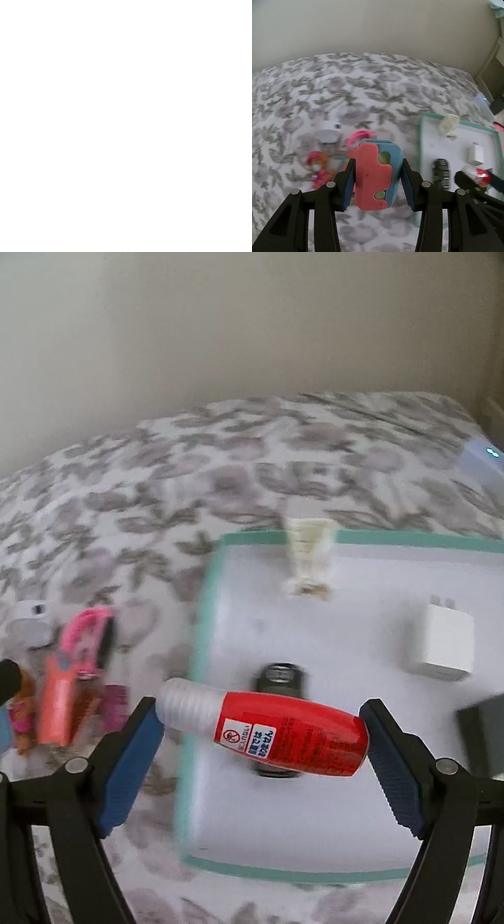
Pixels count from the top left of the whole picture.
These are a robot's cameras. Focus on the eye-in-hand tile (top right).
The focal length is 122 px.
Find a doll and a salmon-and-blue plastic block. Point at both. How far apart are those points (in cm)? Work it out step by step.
Doll: at (317, 164), depth: about 19.2 cm
Salmon-and-blue plastic block: at (375, 172), depth: about 9.6 cm
Offset across the image: about 10.6 cm
Depth offset = 19.2 - 9.6 = 9.6 cm
Straight-line distance = sqrt(offset across the image^2 + depth offset^2) = sqrt(10.6^2 + 9.6^2) = 14.3 cm
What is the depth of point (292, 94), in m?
0.301
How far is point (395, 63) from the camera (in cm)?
37.6
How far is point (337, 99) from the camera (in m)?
0.292
